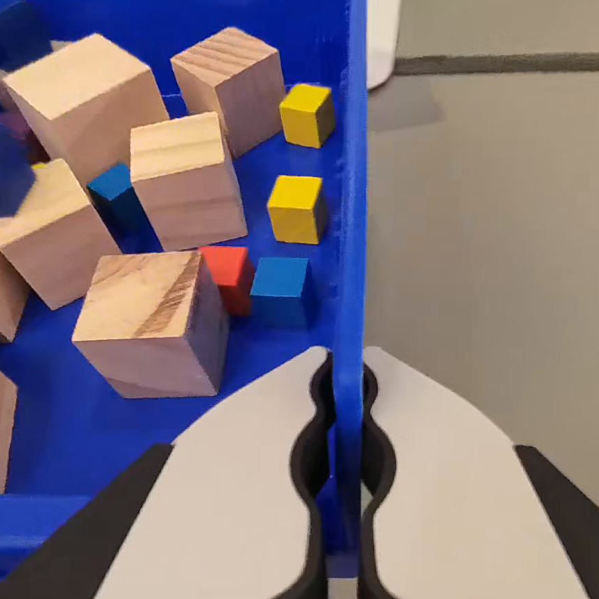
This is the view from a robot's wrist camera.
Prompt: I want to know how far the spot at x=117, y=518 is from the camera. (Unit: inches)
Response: 3.1 in

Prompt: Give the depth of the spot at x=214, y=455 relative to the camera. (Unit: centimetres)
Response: 9.0 cm

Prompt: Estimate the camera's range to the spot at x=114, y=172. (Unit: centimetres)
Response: 27.4 cm

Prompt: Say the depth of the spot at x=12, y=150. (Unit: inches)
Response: 9.5 in

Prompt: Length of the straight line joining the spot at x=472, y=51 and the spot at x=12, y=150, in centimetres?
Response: 32.8 cm

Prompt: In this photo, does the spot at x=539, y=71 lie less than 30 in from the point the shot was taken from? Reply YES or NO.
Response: YES

